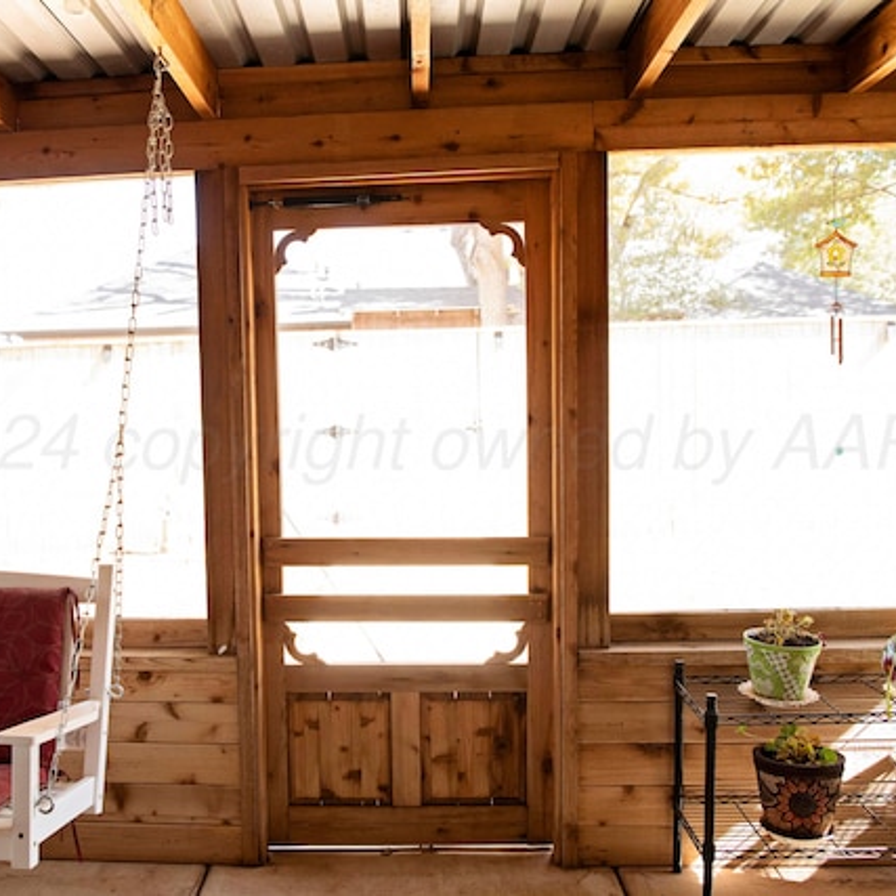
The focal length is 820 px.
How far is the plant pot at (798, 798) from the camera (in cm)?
226.0
